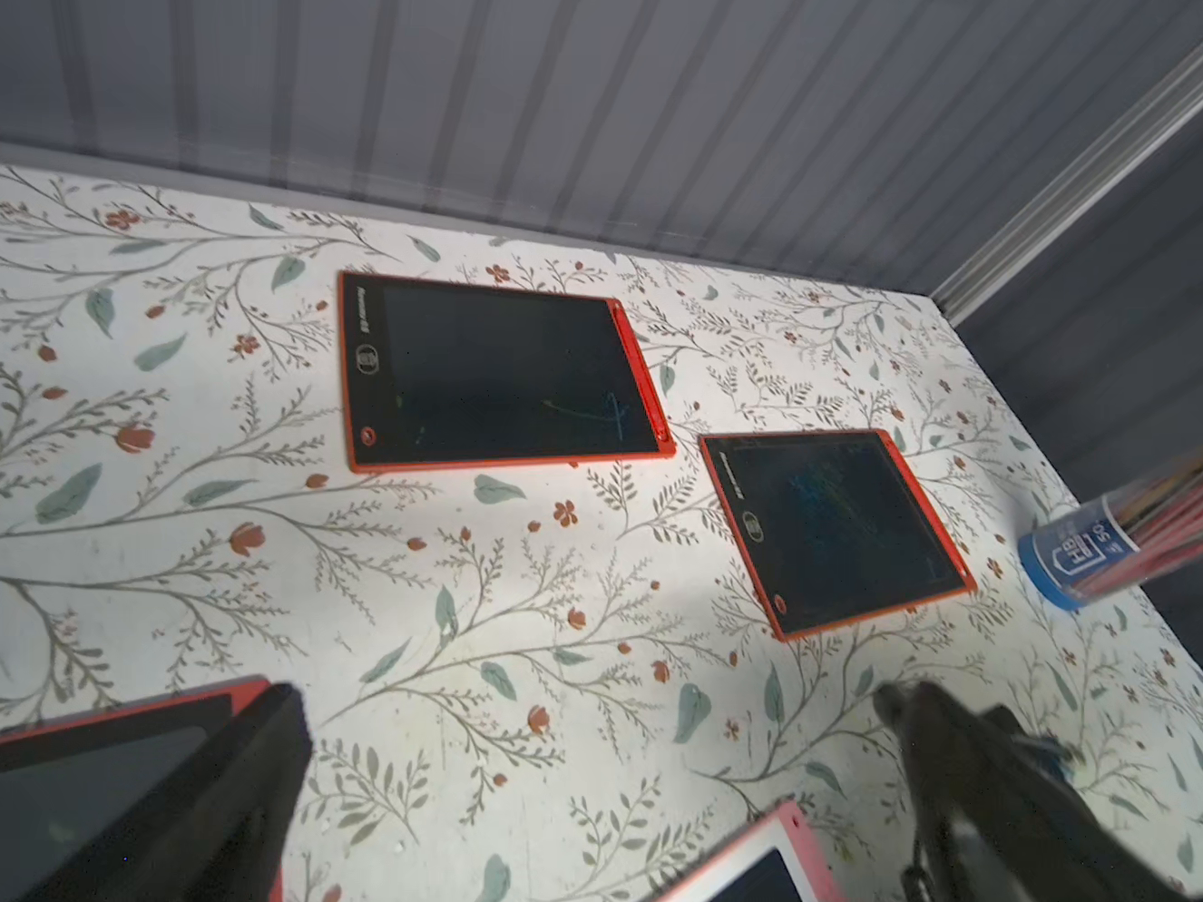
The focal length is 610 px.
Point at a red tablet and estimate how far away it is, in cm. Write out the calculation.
Position in the image: (483, 377)
Edges: (342, 372), (643, 359)
Apparent size = √((643 − 342)² + (372 − 359)²) = 301 px
Real size ≈ 22.2 cm
Depth = focal length × real size ÷ apparent size = 610 × 22.2 ÷ 301 = 45.0 cm
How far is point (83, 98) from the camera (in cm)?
38.6
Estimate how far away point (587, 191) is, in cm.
55.2
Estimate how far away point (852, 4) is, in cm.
48.0
